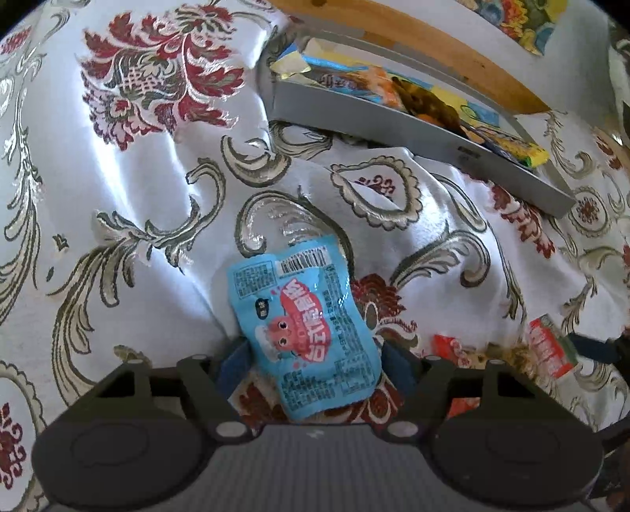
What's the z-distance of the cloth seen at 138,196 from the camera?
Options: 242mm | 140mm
140mm
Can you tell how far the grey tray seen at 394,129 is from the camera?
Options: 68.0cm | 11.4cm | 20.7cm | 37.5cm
20.7cm
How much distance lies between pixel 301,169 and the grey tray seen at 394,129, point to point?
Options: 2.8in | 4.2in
4.2in
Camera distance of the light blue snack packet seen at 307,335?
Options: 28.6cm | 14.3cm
14.3cm
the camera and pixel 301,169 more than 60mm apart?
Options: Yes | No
Yes
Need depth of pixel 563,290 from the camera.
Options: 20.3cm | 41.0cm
20.3cm
